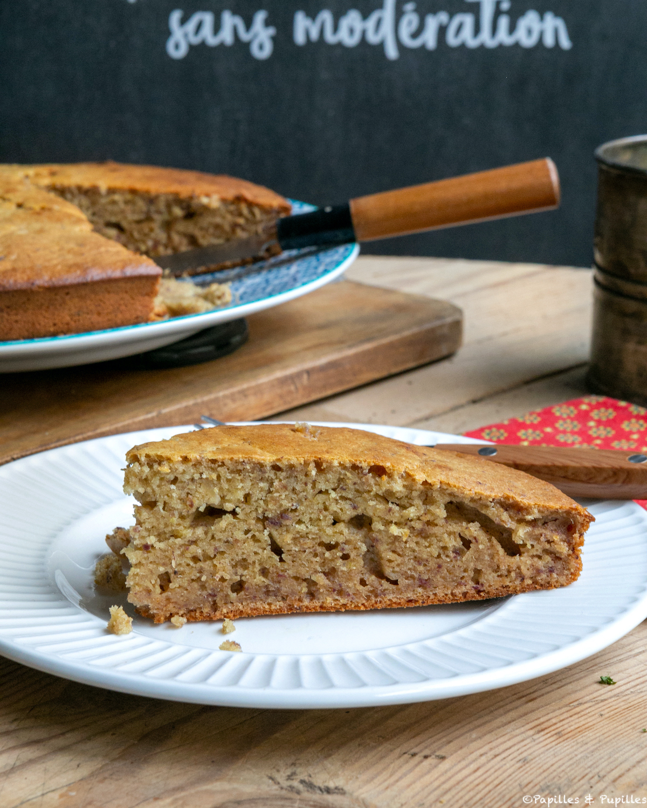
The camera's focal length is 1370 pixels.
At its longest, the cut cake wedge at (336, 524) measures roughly 13 centimetres.
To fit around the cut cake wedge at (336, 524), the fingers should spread 5 centimetres.
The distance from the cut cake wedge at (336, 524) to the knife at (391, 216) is 20 centimetres.
